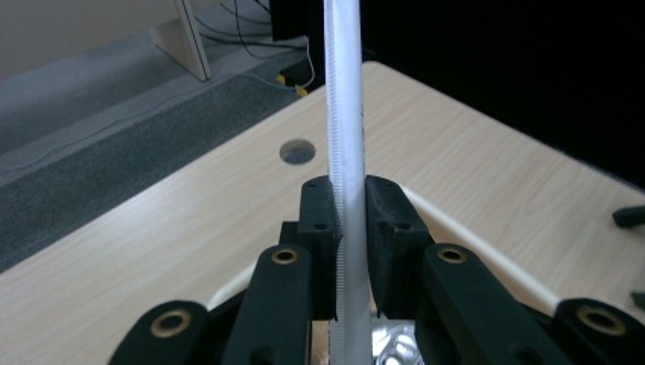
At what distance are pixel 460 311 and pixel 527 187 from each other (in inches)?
16.35

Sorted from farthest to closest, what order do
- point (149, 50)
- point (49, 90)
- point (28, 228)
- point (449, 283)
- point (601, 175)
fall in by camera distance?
point (149, 50) > point (49, 90) > point (28, 228) > point (601, 175) > point (449, 283)

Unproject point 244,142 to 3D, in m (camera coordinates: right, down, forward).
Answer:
(-0.110, -0.057, 0.464)

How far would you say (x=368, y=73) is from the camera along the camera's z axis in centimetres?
56.2

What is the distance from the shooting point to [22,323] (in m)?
0.31

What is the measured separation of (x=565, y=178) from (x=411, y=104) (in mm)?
226

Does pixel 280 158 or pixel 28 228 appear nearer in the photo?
pixel 280 158

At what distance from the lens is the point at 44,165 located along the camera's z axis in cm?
132.9

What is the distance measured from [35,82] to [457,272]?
2.28m

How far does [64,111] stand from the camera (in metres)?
1.54

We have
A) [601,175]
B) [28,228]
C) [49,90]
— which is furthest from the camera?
[49,90]

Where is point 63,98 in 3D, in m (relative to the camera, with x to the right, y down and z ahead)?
(-1.276, -0.417, 1.609)

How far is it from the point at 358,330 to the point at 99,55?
2295 mm

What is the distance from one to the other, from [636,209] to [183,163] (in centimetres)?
133.0

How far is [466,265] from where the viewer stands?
0.226ft

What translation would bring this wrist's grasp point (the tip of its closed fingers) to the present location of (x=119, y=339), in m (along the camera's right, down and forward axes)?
(-0.197, 0.138, 0.189)

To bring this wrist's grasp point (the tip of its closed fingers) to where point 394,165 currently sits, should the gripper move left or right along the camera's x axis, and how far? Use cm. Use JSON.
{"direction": "right", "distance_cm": 8.4}

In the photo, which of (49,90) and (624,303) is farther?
(49,90)

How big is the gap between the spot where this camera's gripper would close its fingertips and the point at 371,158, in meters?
0.33

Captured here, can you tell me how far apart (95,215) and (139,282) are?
105.0 cm

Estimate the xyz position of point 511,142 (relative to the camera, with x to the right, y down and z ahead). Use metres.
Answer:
(0.261, -0.056, 0.452)

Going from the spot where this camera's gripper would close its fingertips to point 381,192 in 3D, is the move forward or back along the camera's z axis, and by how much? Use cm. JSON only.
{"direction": "back", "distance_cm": 1.8}

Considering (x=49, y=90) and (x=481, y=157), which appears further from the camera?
(x=49, y=90)

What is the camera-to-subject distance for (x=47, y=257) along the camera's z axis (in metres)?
0.36

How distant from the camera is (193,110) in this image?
1.53m

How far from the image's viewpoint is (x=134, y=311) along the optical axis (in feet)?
1.04

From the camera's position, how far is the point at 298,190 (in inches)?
16.04
